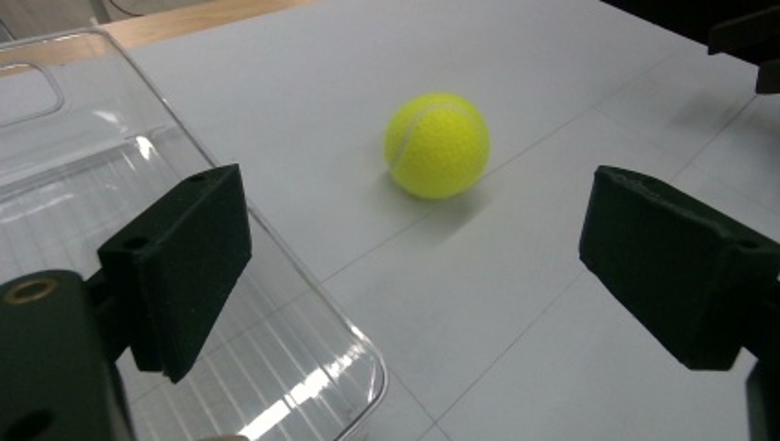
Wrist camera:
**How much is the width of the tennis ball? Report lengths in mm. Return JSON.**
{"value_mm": 62}

